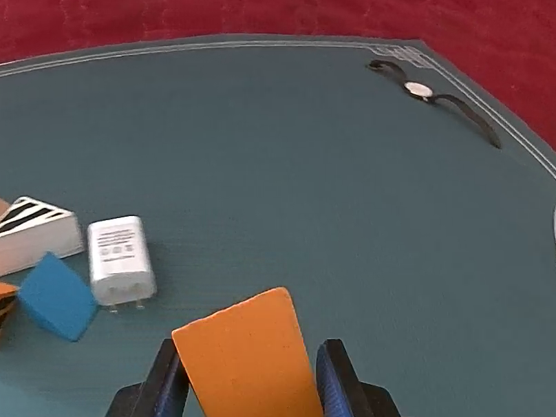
Operator: Dragging the mouse pointer from the white charger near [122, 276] to the orange block near [244, 357] in this image, which way would it move, left or right?
1. right
2. left
Robot: 1
Operator: Suppose the picture is mirrored left-to-right. Is the white charger then to the right or left of the orange block near [244, 357]?
1. right
2. left
Robot: 1
Operator: With only the camera's flash as light, would the orange block near [244, 357] receive more flash light than the white charger?
1. yes
2. no
Robot: 1
Operator: If a second camera were placed far out along the first camera's view direction, facing back at it, which object would it see as more distant, the white charger or the orange block near [244, 357]?
1. the white charger
2. the orange block
Robot: 2
